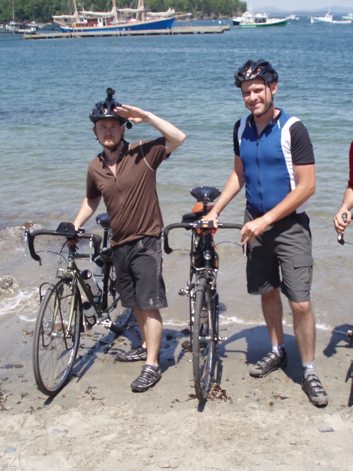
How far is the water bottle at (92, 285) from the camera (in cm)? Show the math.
Edges: (83, 270), (98, 300)
True size: about 30.1 cm
Size in the image = sqrt((98 - 83)^2 + (300 - 270)^2) = 34 px
Focal length: about 500 px
Depth = focal length * true size / size in the image = 500 * 30.1 / 34 = 442.6 cm
